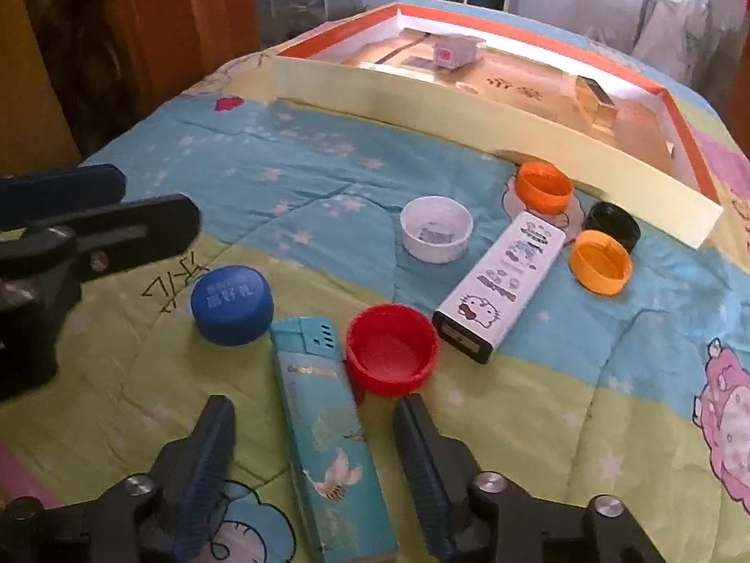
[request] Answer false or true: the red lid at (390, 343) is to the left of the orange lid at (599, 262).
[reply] true
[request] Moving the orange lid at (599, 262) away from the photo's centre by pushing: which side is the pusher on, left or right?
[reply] left
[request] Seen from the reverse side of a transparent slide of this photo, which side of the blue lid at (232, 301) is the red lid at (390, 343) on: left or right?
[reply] left
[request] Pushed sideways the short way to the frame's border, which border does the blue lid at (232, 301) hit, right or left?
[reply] left
